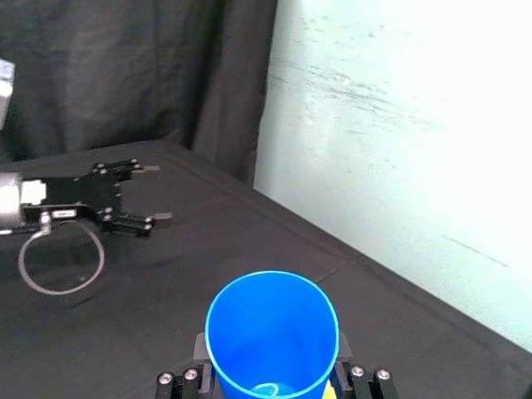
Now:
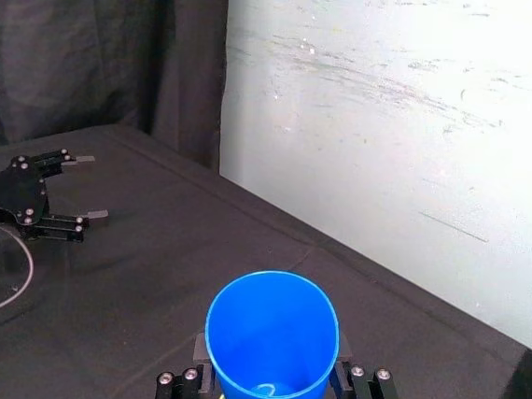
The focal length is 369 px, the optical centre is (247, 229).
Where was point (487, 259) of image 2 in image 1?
[509, 283]
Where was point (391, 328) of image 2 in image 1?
[416, 336]
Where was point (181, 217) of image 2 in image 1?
[223, 226]
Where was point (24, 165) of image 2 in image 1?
[103, 171]
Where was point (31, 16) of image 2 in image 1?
[100, 43]
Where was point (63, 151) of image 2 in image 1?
[133, 161]
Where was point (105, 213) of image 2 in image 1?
[169, 215]
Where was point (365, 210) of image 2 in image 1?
[391, 232]
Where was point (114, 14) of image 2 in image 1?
[170, 43]
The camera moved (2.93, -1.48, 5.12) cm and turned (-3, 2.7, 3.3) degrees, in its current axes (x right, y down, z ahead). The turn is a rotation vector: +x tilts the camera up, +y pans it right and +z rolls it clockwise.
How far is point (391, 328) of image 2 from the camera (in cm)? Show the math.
Same point in image 1: (416, 336)
Lens distortion: small
Corrected for the turn = (416, 336) rotated by (3, -2.7, -3.3) degrees = (398, 304)
Shift in y = 304 - 328 = -24 px
Pixels from centre = 304 - 229 = 75 px
Depth = (focal length × move down - pixels from centre × move ahead) / shift = (369 × (-1.48) - 75 × 5.12) / (-24) = (-546.12 - 384) / (-24) = -930.12 / (-24) = 38.8 cm
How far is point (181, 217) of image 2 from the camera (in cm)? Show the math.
Same point in image 1: (223, 226)
Lens distortion: small
Corrected for the turn = (223, 226) rotated by (3, -2.7, -3.3) degrees = (205, 209)
Shift in x = 205 - 181 = 24 px
Pixels from centre = 205 - 247 = -42 px
Depth = (focal length × move right - pixels from centre × move ahead) / shift = (369 × 2.93 - (-42) × 5.12) / 24 = (1081.17 - (-215.04)) / 24 = 1296.21 / 24 = 54.0 cm
